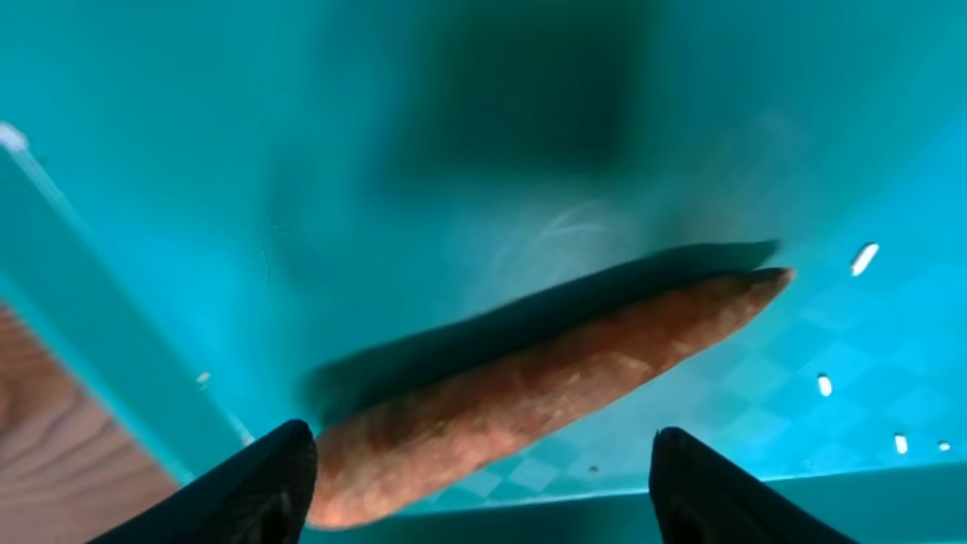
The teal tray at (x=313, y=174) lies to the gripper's left.
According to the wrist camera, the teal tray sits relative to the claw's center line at 4.6 cm up.
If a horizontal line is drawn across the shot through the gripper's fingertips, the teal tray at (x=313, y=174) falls above it.
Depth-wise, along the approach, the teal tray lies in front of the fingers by 3.0 cm.
